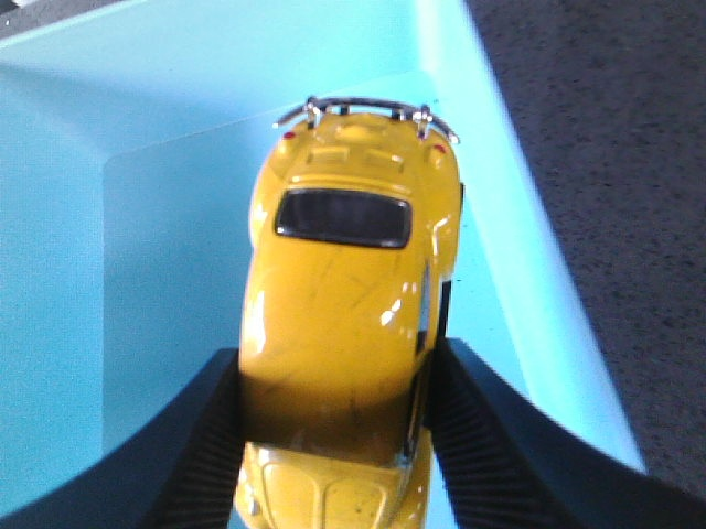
### What depth does the camera see the surface at (x=140, y=135) at? Tell me briefly.
It's roughly 33.7 cm from the lens.

### distance camera the surface at (x=46, y=373)
Tell me briefly.
It's about 25.9 cm away.

### The surface at (x=355, y=270) — depth? Tell me briefly.
Close to 10.2 cm.

### What's nearer the camera in this picture, the surface at (x=440, y=445) or the surface at (x=552, y=130)? Tell me briefly.
The surface at (x=440, y=445), it seems.

### The surface at (x=140, y=135) to the surface at (x=46, y=373), how far? Tell me briefly.
It comes to 15.1 cm.

### For the log: distance between the surface at (x=212, y=284) and the surface at (x=552, y=130)? Tell me briefly.
It's about 20.3 cm.

### Is distance camera to the surface at (x=260, y=160) smaller than 75 cm? Reply YES or NO.
YES

